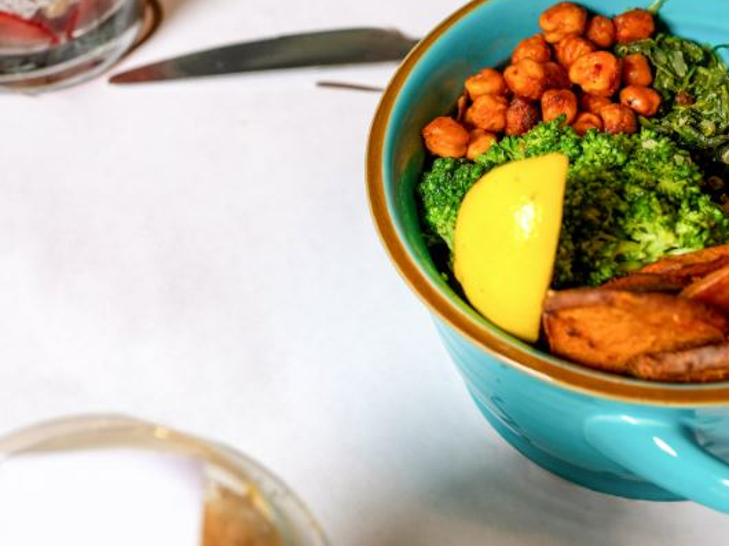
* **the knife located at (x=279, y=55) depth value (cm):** 65.2
